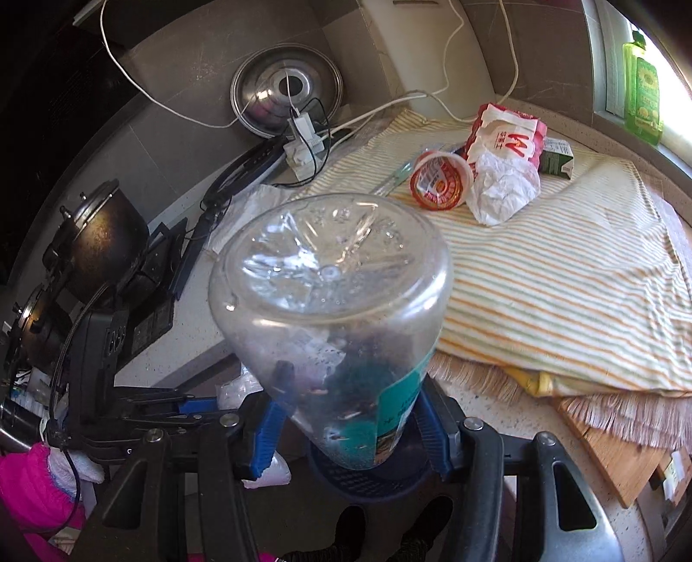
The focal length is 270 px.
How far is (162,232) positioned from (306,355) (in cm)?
69.8

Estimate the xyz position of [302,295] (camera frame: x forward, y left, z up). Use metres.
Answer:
(0.066, 0.011, 0.001)

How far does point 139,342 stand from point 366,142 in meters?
0.59

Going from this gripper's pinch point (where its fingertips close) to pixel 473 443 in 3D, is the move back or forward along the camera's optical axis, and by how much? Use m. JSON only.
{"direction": "back", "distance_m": 0.064}

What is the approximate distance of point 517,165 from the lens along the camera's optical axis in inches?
10.30

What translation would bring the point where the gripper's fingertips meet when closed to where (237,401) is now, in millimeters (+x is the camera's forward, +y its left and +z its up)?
(59, 89, -44)

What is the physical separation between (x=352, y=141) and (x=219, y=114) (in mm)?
409

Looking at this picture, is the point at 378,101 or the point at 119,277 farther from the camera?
the point at 378,101

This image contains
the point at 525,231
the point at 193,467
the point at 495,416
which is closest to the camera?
the point at 193,467

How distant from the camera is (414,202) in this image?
0.32 m

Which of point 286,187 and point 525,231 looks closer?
point 525,231

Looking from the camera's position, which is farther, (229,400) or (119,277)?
(119,277)

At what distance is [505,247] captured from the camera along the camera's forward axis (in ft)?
0.74

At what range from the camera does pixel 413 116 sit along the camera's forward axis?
1.542 feet

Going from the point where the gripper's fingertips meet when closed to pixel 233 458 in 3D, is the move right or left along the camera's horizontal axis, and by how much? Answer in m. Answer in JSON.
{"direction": "left", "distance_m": 0.035}

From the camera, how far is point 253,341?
0.194ft

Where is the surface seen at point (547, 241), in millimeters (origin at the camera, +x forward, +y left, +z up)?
(214, -204, 61)

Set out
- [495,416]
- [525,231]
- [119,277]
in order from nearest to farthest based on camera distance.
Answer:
[495,416] → [525,231] → [119,277]

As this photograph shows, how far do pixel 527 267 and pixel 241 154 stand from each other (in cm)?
77.6

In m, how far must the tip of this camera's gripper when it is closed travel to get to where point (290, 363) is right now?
0.07

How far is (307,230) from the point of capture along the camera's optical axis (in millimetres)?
84

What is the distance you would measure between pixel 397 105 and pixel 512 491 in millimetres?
666

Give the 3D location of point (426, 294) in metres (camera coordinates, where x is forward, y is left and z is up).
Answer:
(0.060, -0.018, 0.001)

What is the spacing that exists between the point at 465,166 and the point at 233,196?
17.91 inches

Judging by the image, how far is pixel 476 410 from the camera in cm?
18.0

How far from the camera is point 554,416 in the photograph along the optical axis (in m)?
0.15

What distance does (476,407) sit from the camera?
0.18 meters
